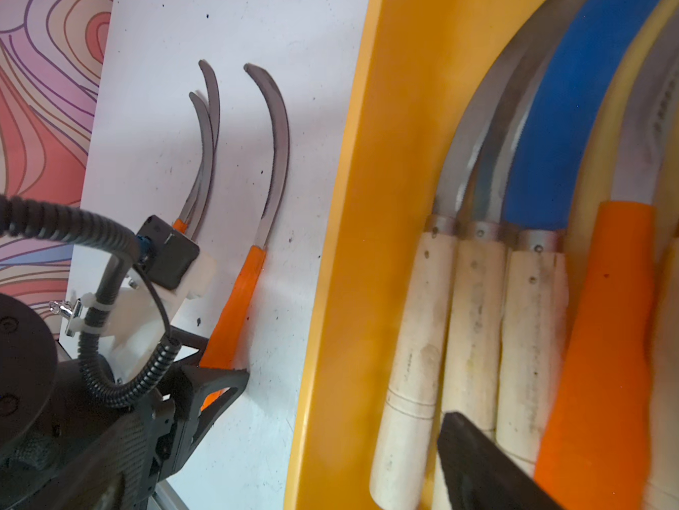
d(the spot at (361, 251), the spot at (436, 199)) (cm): 6
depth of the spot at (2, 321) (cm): 12
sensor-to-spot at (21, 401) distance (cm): 11
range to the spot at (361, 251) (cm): 17
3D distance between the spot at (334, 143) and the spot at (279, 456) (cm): 22
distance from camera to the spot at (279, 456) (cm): 26
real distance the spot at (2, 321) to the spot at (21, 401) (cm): 3
